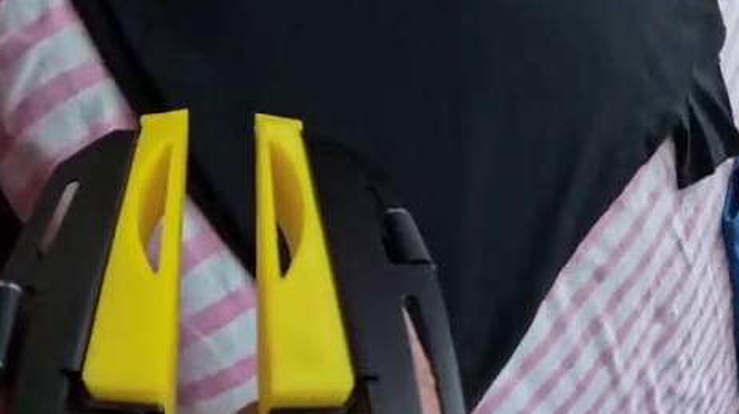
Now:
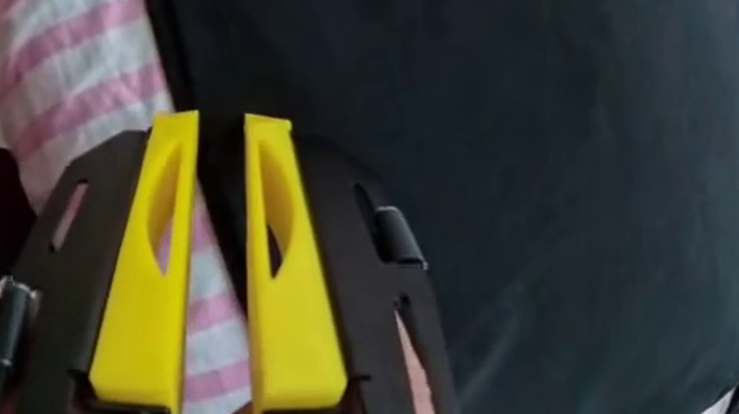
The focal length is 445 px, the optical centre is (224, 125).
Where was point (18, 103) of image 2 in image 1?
out of view
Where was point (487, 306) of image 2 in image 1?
[306, 4]
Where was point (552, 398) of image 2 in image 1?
[426, 107]
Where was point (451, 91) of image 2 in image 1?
out of view
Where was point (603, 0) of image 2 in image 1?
out of view
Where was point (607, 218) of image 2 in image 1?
out of view
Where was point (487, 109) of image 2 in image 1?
out of view
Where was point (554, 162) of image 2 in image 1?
out of view
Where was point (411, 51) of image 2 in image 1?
out of view
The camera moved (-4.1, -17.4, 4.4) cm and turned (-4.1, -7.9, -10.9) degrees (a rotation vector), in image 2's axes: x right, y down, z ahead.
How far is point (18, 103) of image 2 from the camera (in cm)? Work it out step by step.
In image 1: out of view, so can't triangulate
Depth: about 22.2 cm
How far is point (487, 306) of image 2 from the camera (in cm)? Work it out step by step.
In image 1: (306, 4)
Lens distortion: too large to triangulate
Depth: about 20.3 cm
